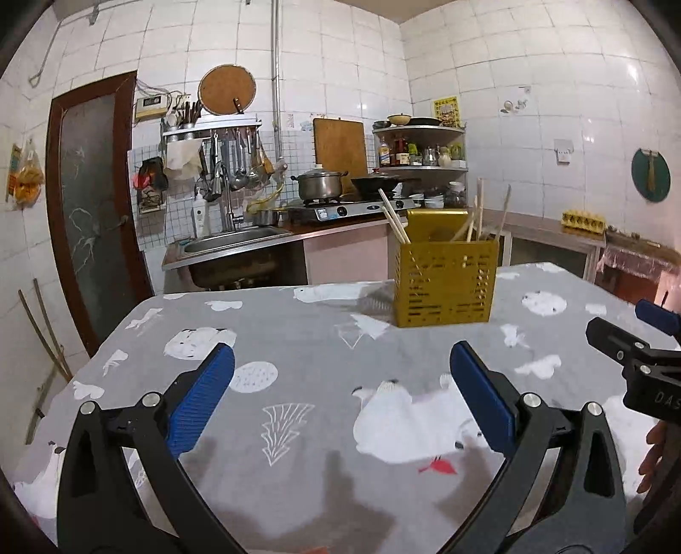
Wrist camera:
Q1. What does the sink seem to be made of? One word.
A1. Metal

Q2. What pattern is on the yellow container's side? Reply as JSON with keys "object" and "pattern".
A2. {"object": "yellow container", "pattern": "perforated with small holes"}

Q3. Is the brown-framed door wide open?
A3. No, it's closed.

Q4. From this vantage point, how far off is the table at pixel (298,341)? Roughly is fine. Spell it out.
A4. thirty-six centimetres

Q5. Compute the norm of the vector from the table at pixel (298,341) to the yellow perforated utensil holder at pixel (445,284). Roughly is fine. Spell it out.
A5. twenty-two centimetres

